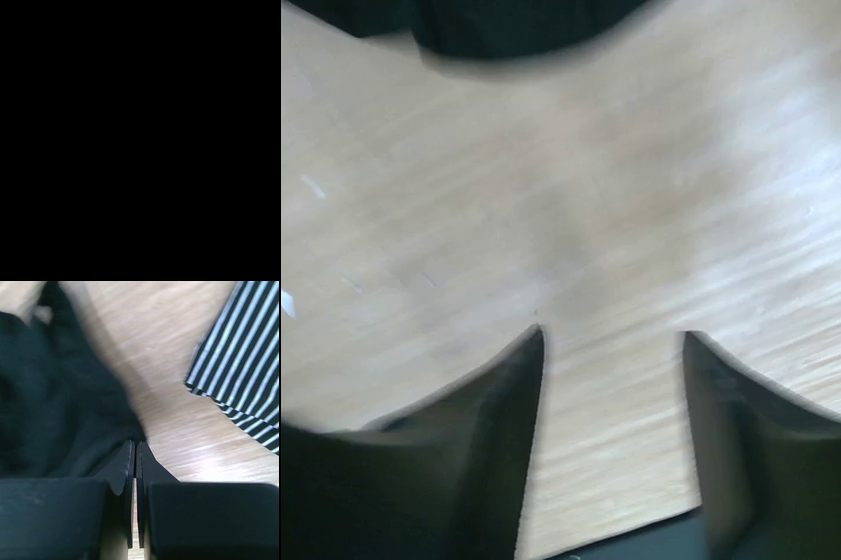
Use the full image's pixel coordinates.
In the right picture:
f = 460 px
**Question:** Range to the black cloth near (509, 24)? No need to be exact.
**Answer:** About 230 millimetres

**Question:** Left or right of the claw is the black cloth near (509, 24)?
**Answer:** Left

